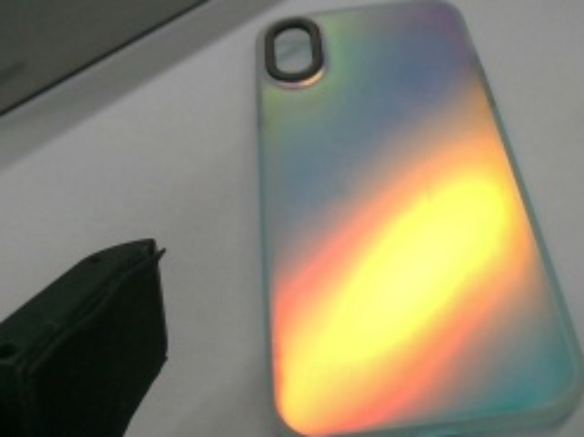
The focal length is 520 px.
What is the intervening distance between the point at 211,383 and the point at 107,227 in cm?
6.0

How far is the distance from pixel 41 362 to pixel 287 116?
129mm

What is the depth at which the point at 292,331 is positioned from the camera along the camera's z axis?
5.34 inches

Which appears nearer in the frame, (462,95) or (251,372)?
(251,372)

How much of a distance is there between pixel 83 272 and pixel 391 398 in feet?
0.258

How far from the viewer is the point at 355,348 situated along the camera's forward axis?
0.431 feet

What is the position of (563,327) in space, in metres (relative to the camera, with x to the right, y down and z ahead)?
(0.071, 0.028, 0.127)

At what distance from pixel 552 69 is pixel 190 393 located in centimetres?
16.0

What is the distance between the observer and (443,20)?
19.4 centimetres

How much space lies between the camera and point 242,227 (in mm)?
156

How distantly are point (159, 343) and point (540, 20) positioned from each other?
0.599 ft

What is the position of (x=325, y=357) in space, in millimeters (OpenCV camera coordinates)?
(9, 36, 131)

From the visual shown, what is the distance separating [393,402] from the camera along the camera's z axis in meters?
0.123

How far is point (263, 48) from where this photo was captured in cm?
19.6

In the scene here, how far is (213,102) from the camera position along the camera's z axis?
0.605 ft

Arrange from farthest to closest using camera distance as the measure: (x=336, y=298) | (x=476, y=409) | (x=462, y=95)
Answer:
(x=462, y=95)
(x=336, y=298)
(x=476, y=409)

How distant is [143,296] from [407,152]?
10.3 cm

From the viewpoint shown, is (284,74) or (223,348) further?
(284,74)

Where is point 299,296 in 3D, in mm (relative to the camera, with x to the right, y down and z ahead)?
(2, 21, 141)

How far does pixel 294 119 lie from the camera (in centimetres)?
17.6

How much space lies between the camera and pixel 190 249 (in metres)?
0.154

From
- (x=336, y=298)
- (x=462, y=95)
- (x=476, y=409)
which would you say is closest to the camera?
(x=476, y=409)

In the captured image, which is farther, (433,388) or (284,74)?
(284,74)
